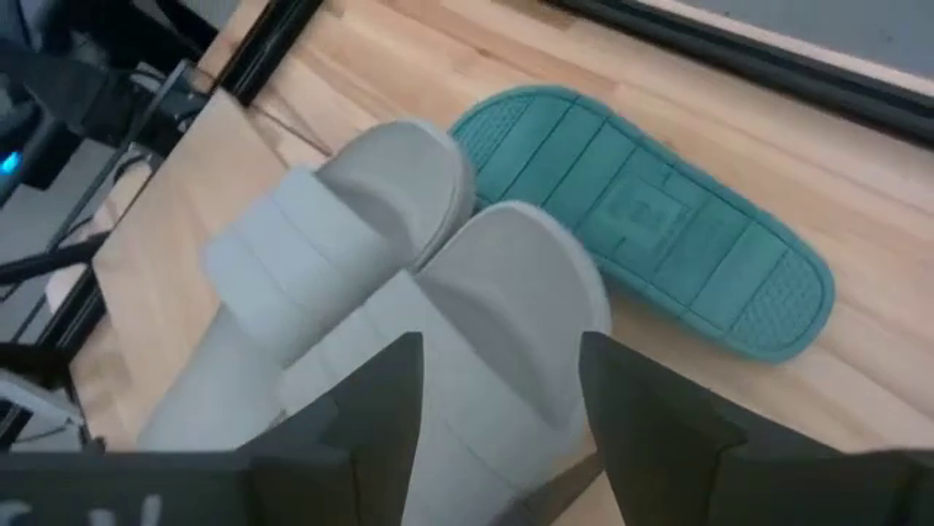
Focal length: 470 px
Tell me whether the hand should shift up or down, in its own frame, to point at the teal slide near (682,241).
down
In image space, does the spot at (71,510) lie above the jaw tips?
no
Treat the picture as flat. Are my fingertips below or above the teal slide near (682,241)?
below
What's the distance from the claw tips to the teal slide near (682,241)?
20.9cm
